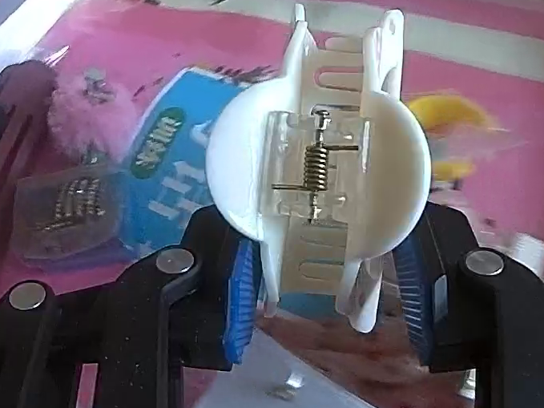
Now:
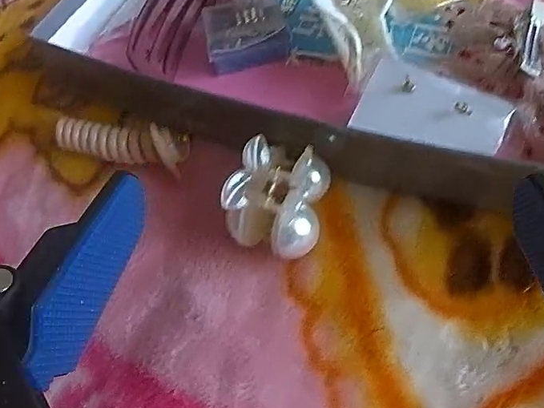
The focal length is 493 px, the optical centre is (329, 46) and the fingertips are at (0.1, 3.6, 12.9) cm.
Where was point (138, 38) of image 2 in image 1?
out of view
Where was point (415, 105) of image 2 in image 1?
out of view
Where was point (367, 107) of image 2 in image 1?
out of view
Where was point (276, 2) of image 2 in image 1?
[127, 158]
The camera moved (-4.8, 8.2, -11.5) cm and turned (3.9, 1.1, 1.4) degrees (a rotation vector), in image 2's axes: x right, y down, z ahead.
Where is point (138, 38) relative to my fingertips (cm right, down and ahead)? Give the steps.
Same point in image 1: out of view, so can't triangulate
Estimated depth: about 24.6 cm
Right of the camera: about -10.1 cm
Down from the camera: about -0.4 cm
From the fingertips = (right, down, depth) - fingertips = (-10.1, -0.4, 24.6) - (0.1, 3.6, 12.9) = (-10.2, -4.0, 11.7) cm
Between the fingers? no
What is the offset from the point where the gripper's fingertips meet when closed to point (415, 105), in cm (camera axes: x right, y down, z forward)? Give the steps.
Same point in image 1: out of view, so can't triangulate
Estimated depth: about 20.8 cm
Right of the camera = (x - centre x) * depth / focal length = (415 - 329) * 20.8 / 493 = 3.6 cm
Down from the camera = (y - centre y) * depth / focal length = (105 - 46) * 20.8 / 493 = 2.5 cm
From the fingertips = (right, down, depth) - fingertips = (3.6, 2.5, 20.8) - (0.1, 3.6, 12.9) = (3.5, -1.1, 7.9) cm
Between the fingers? no
